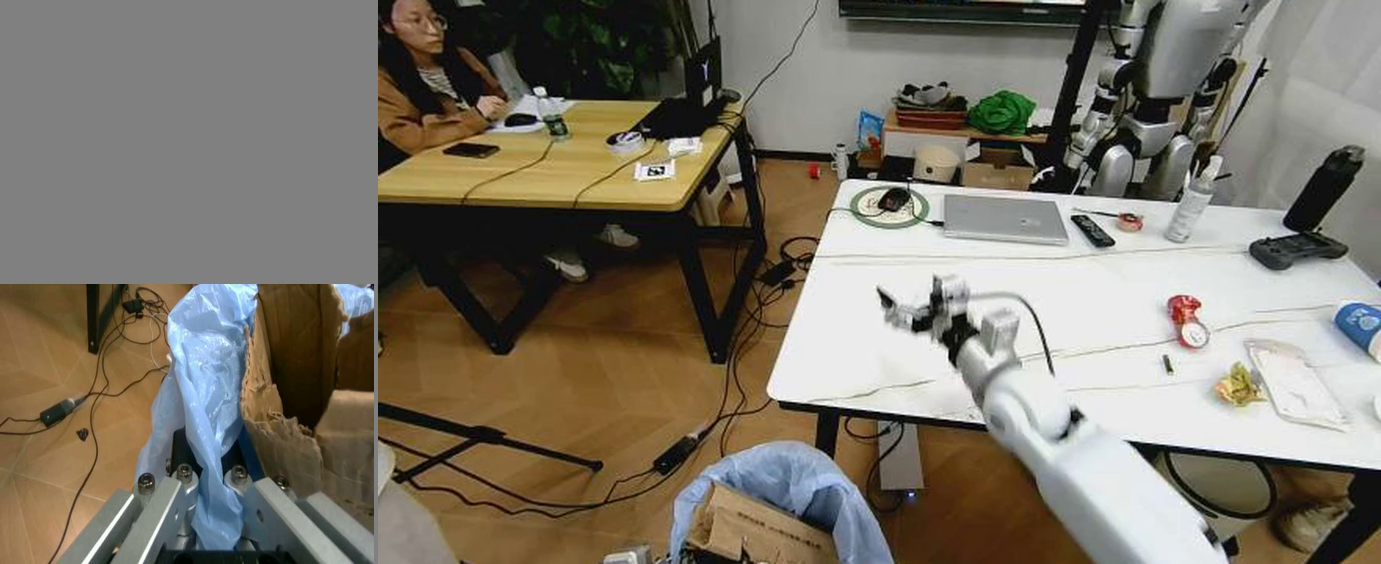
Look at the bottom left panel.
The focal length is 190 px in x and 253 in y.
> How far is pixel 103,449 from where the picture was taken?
I'd estimate 36.1 in.
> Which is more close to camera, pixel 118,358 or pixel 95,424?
Pixel 95,424 is nearer the lens.
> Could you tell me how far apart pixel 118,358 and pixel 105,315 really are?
About 10.6 in, straight-line.
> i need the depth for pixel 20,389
Maybe 35.5 in.
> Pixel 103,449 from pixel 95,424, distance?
Straight line: 4.8 in.
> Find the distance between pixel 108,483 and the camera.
It's 33.8 in away.
